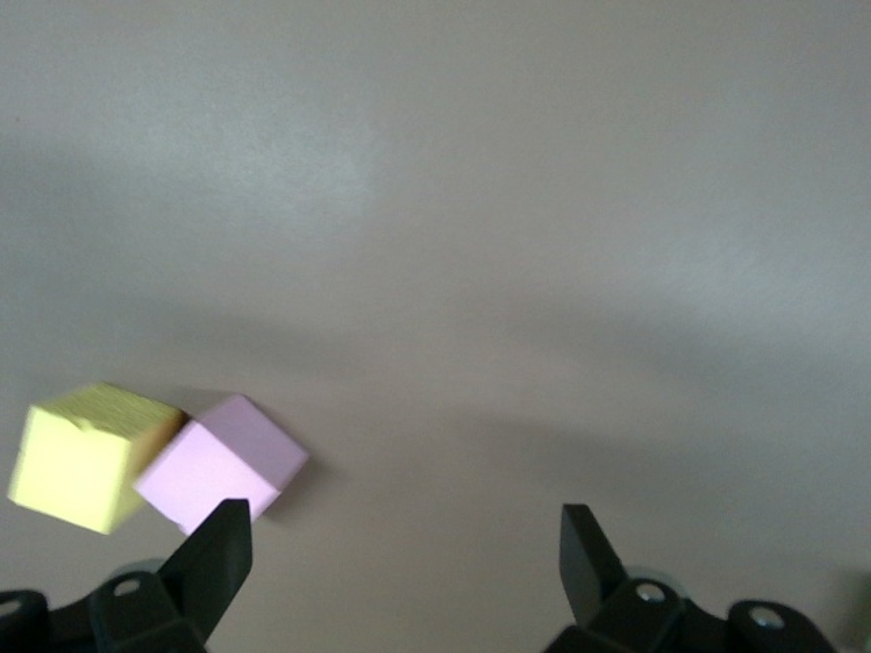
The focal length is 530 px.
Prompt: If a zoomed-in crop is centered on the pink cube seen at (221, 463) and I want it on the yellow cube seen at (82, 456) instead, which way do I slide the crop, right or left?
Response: Left

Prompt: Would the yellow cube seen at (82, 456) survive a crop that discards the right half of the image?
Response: Yes

